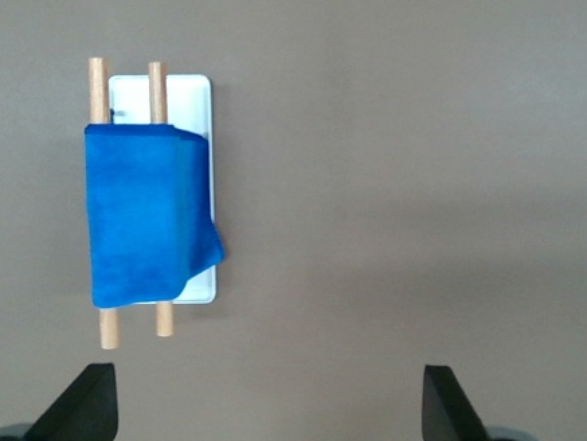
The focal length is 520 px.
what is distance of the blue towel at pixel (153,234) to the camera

It's 42.9 cm away.

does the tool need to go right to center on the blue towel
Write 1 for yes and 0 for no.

0

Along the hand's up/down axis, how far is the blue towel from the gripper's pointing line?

About 1.0 cm up.

